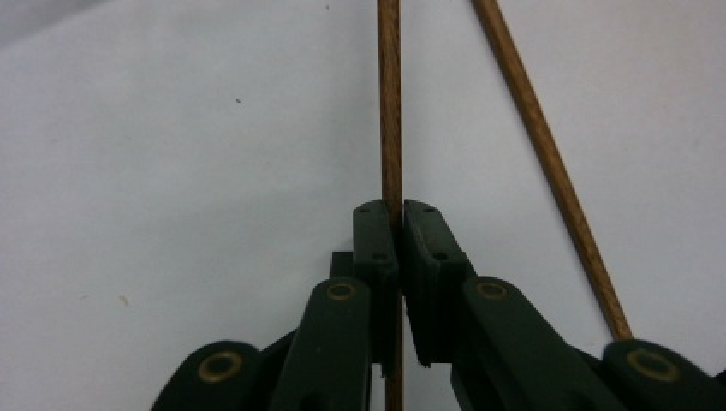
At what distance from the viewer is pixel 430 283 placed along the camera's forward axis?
0.071 metres

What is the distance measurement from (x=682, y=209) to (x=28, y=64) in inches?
9.17

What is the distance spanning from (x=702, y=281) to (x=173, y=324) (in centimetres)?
18.8

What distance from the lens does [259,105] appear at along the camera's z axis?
12.5cm

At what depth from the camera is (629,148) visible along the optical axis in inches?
5.38

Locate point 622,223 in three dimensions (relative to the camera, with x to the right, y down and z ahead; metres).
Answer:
(0.096, 0.007, 0.135)

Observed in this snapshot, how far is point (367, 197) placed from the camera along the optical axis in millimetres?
127

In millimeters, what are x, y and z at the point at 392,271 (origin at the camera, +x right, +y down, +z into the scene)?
(6, 13, 71)

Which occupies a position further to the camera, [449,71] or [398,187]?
[449,71]

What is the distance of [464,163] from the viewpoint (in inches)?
5.14

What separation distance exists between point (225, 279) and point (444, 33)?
11.4 cm

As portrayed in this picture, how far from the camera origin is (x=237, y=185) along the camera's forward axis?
123 mm

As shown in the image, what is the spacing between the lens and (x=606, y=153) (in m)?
0.136

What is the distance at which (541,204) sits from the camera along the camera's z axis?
13.2 cm

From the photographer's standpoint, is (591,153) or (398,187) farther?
(591,153)

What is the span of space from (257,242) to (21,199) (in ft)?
0.246

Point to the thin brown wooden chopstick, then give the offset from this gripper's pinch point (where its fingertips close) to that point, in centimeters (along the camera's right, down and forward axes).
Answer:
(389, 103), offset (-0.3, -3.6, -0.7)
